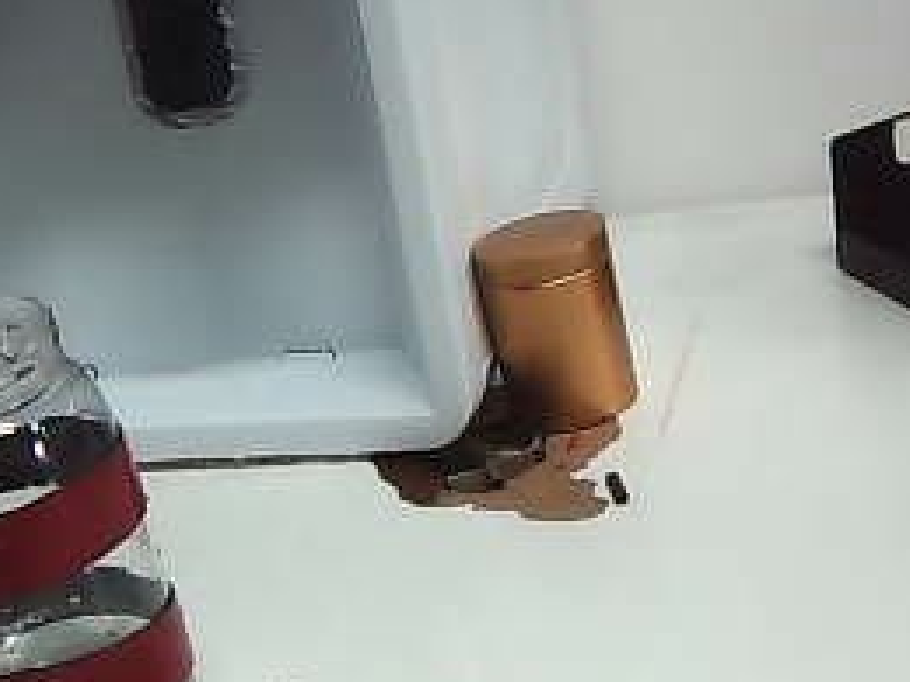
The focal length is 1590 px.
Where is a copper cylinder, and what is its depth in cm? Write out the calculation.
Pixel: (537, 267)
Endpoints: (533, 219), (576, 428)
Span in pixels = √((576 − 533)² + (428 − 219)²) = 213 px
Real span ≈ 7.4 cm
Distance from the camera = focal length × real span / span in pixels = 1590 × 7.4 / 213 = 55.2 cm
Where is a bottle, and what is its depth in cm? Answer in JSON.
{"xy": [1, 477], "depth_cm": 36.0}
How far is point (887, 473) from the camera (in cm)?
47.6
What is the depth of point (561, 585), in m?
0.46
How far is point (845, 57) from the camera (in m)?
0.68
